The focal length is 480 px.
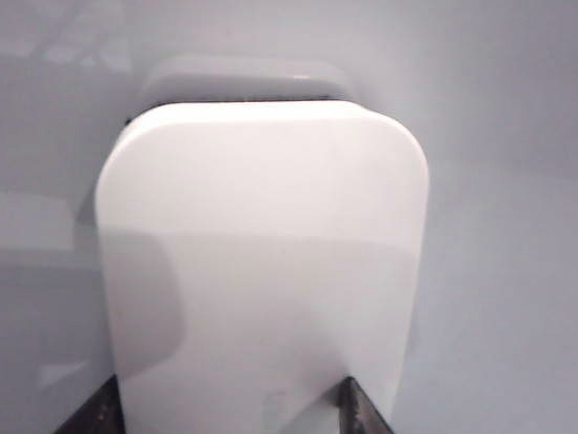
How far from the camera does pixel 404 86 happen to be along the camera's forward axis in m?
0.102

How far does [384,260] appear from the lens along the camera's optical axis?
99 mm

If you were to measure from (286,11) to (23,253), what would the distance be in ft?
0.244

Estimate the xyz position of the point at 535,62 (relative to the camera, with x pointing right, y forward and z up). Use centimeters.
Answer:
(5.3, 10.4, 3.3)

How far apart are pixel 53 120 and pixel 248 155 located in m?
0.041

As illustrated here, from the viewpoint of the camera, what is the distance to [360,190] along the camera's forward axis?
0.090m

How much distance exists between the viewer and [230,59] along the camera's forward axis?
9.3 centimetres

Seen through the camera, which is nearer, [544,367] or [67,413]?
[67,413]

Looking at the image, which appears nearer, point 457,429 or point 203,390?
point 203,390

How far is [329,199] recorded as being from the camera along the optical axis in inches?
3.53

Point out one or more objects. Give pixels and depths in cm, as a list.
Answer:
- whiteboard eraser (261, 275): 9.4 cm

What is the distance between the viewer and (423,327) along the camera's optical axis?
13.3 centimetres

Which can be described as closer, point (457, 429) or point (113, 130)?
point (113, 130)

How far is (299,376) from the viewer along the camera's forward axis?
4.18 inches

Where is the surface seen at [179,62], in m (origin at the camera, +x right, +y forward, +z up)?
(-0.021, 0.092, 0.030)

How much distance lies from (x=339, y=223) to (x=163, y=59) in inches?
1.81

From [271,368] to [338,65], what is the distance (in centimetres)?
6.5

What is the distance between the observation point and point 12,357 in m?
0.114
